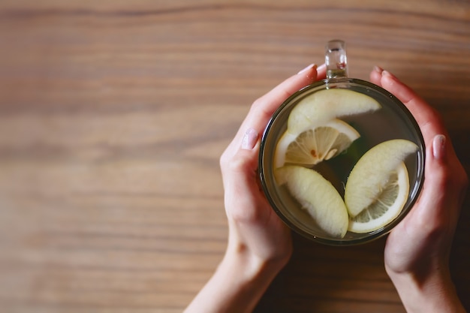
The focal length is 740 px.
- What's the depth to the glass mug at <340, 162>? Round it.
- The distance between the lens and the glass mug at <340, 162> is 47 cm.
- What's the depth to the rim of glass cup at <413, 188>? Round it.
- The distance between the lens and the rim of glass cup at <413, 188> is 46 cm.
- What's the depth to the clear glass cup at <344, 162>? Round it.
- The distance between the lens and the clear glass cup at <344, 162> is 47 cm.
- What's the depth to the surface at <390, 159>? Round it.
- The distance between the lens and the surface at <390, 159> is 46 cm.
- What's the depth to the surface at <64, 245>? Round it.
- The distance between the lens and the surface at <64, 245> is 61 cm.
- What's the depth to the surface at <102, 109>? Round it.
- The distance between the lens and the surface at <102, 109> is 60 cm.
